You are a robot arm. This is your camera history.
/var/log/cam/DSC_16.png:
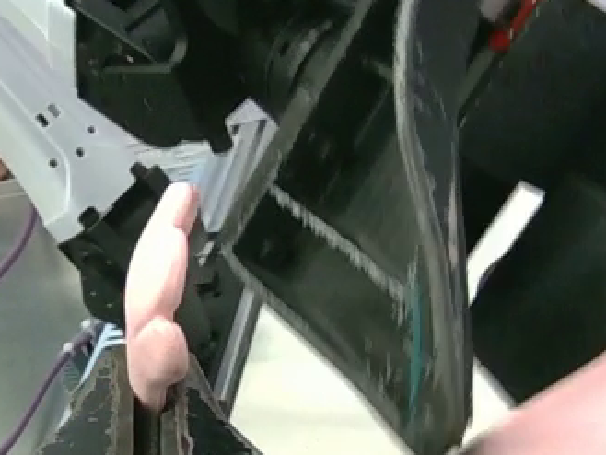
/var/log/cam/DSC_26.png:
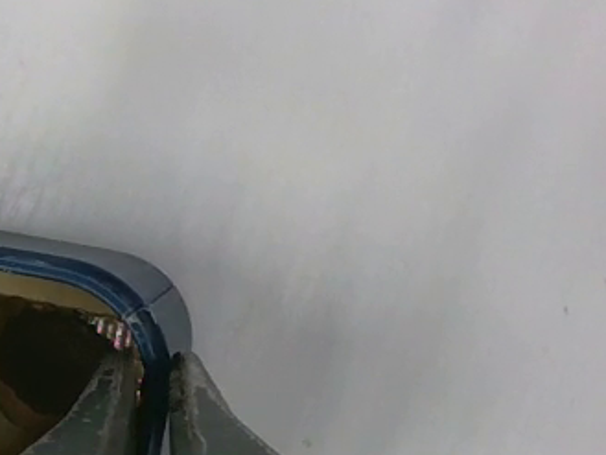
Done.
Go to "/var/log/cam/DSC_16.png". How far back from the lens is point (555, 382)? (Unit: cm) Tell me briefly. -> Roughly 22.0 cm from the viewpoint.
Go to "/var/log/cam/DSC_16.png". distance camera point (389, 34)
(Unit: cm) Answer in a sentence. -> That's 19.7 cm.
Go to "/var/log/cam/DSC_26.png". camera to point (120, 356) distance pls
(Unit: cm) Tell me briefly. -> Close to 13.2 cm.
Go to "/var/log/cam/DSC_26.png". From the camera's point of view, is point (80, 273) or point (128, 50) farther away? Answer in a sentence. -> The farther one is point (128, 50).
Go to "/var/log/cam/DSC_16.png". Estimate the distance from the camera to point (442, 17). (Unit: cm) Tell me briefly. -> Around 19.0 cm.
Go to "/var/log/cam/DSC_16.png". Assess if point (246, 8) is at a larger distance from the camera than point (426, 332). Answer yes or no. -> Yes.
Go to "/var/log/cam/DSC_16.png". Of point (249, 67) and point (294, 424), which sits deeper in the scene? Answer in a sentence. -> The farther one is point (294, 424).
